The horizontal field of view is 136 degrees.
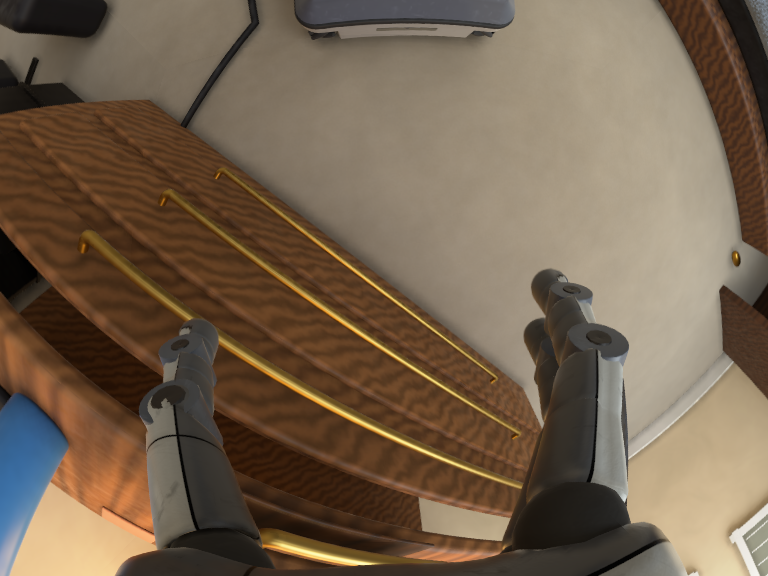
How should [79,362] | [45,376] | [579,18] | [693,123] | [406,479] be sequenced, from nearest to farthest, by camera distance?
[45,376] < [406,479] < [579,18] < [79,362] < [693,123]

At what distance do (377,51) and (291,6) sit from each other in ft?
0.913

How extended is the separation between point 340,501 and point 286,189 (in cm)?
114.9

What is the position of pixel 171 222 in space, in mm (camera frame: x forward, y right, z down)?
(442, -347, -107)

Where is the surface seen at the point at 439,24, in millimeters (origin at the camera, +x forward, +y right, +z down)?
(536, 121, -577)

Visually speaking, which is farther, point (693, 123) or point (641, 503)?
point (641, 503)

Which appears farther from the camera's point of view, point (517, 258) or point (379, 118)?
point (517, 258)

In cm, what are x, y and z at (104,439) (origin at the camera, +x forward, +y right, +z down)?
(21.4, -28.2, 15.3)

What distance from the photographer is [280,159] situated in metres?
0.823

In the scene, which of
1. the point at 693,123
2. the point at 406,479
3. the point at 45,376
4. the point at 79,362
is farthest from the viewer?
the point at 693,123

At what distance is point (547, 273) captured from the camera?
11.7 cm

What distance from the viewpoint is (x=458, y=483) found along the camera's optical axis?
49.2 centimetres

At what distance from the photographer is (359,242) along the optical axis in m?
0.956

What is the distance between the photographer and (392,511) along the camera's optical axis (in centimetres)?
119.7

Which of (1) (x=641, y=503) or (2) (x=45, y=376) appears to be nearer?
(2) (x=45, y=376)

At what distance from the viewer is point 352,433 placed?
1.388 ft

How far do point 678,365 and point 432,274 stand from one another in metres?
1.812

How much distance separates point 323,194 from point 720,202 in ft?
5.781

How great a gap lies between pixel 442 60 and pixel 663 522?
2.819m

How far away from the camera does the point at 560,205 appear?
0.914 metres

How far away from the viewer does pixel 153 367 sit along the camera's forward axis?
0.294m

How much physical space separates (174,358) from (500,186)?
952 mm

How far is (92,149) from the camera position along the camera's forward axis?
1.225ft
